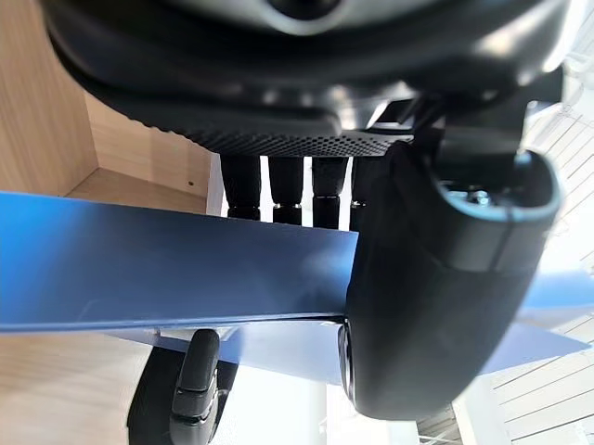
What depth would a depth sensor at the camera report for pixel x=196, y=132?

roughly 6.5 cm

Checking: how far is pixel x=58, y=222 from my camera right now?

roughly 9.2 cm

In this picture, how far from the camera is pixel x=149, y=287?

roughly 8.8 cm

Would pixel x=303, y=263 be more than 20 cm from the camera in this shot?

nope

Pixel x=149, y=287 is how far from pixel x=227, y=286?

roughly 2.4 cm

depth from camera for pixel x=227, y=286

roughly 9.1 cm

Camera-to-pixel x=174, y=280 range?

roughly 8.9 cm

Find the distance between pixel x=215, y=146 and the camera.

roughly 8.2 cm

